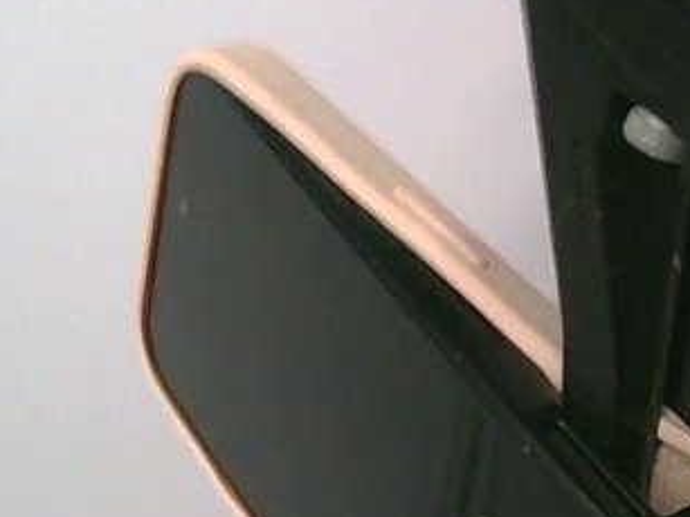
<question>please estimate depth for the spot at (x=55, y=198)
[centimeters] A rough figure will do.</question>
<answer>34 cm</answer>
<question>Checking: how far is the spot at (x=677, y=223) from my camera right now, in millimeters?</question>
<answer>100 mm</answer>
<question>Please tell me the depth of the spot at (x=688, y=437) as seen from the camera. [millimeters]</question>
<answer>114 mm</answer>
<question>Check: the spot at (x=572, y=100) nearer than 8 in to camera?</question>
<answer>yes</answer>
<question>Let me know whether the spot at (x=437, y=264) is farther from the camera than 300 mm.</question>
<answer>no</answer>
